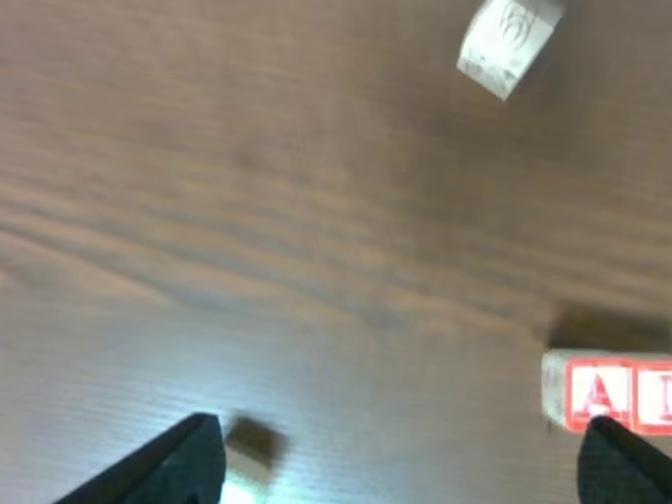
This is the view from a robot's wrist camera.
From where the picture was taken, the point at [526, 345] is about 10 in away.
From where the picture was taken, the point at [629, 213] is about 10 in away.
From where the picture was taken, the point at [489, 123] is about 10 in away.
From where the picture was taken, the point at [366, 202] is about 10 in away.
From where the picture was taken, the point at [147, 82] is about 10 in away.
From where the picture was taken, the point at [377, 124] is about 10 in away.
